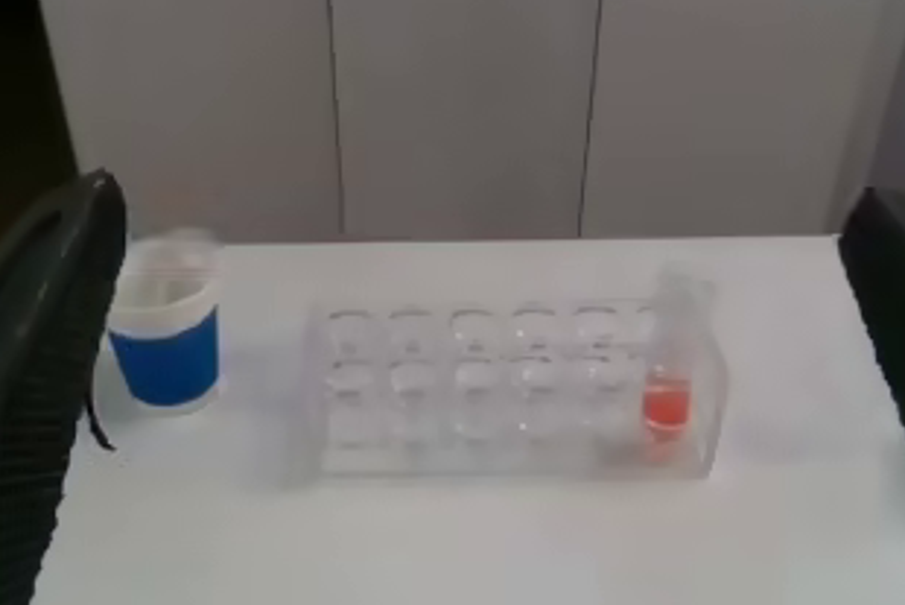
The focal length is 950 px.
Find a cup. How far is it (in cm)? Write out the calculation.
Pixel: (162, 320)
Opposite edges: (163, 238), (163, 407)
Size in pixels = 407 - 238 = 169 px
Actual size: about 10.6 cm
Depth = focal length * actual size / size in pixels = 950 * 10.6 / 169 = 59.6 cm
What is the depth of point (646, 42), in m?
1.328
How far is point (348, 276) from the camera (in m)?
0.718
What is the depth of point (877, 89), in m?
1.177
